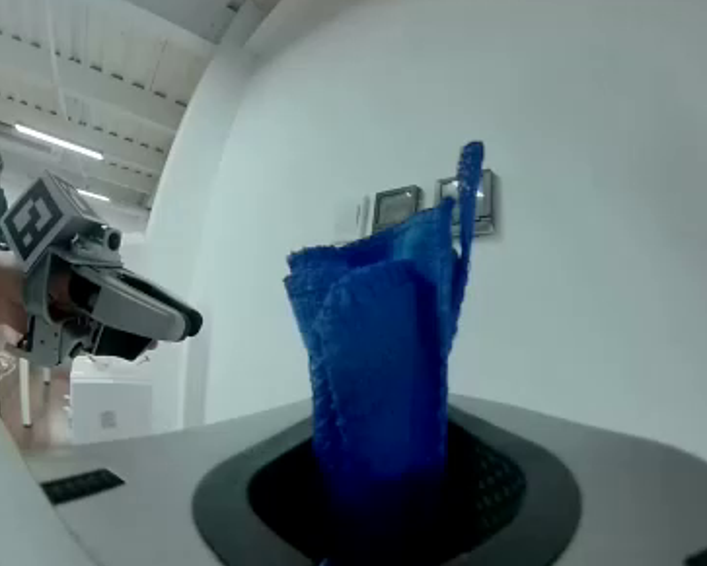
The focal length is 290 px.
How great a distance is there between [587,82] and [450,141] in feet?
0.687

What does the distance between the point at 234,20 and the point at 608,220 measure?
84.24 inches

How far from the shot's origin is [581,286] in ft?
0.779

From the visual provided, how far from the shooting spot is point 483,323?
318 mm

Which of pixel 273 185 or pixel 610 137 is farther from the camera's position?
pixel 273 185

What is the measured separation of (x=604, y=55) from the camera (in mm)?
217

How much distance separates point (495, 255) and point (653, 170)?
0.197m

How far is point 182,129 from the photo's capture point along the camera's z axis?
135.0 centimetres

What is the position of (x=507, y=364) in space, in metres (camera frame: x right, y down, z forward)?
(0.163, 0.092, 0.287)

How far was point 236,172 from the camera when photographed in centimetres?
115.0

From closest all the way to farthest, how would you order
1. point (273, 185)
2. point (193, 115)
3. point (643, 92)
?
1. point (643, 92)
2. point (273, 185)
3. point (193, 115)

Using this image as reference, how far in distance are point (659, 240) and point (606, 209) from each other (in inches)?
2.42

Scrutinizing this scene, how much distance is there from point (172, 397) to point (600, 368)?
1633 millimetres

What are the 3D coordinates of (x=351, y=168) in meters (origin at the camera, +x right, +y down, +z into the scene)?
(-0.008, -0.232, 0.570)

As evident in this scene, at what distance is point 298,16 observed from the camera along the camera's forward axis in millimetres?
1102

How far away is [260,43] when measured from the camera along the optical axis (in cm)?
132.1

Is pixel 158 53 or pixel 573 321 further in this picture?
pixel 158 53

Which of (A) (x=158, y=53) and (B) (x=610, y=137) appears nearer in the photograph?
(B) (x=610, y=137)

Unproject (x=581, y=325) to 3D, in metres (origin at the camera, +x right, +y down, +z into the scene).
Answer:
(0.216, 0.047, 0.232)

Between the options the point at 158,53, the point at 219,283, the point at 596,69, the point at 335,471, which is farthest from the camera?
the point at 158,53

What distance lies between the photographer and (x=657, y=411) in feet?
0.543

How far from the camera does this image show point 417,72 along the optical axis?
473mm

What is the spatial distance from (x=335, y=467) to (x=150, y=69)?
323.7 centimetres
